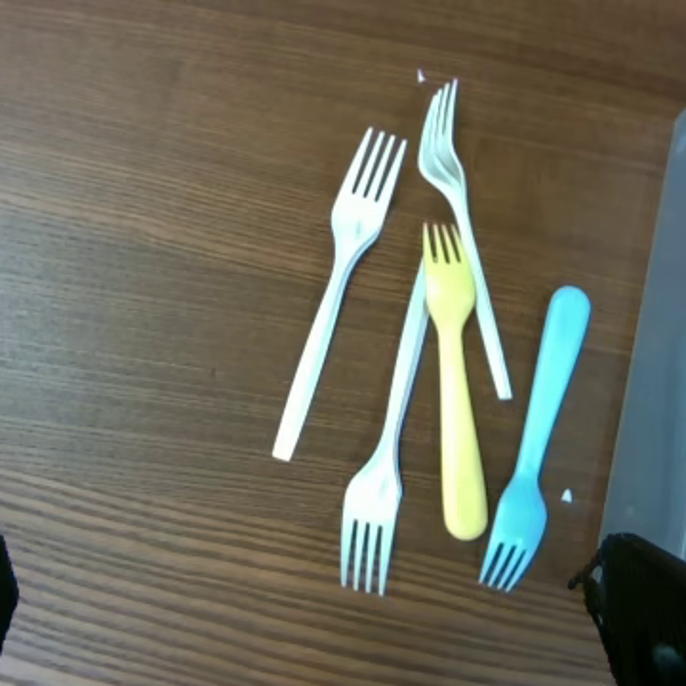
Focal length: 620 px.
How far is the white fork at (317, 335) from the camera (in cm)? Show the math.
Real size ≈ 17.5 cm
Edges: (278, 455), (385, 134)
Size in pixels = √((385 − 278)² + (455 − 134)²) = 338 px
Distance = focal length × real size / size in pixels = 620 × 17.5 / 338 = 32.1 cm
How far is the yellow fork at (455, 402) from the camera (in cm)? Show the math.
Real size ≈ 15.7 cm
Edges: (446, 226), (463, 540)
Size in pixels = √((463 − 446)² + (540 − 226)²) = 314 px
Distance = focal length × real size / size in pixels = 620 × 15.7 / 314 = 31.0 cm
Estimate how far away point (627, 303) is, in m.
0.324
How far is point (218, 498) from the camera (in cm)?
29.5
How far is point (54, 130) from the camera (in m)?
0.313
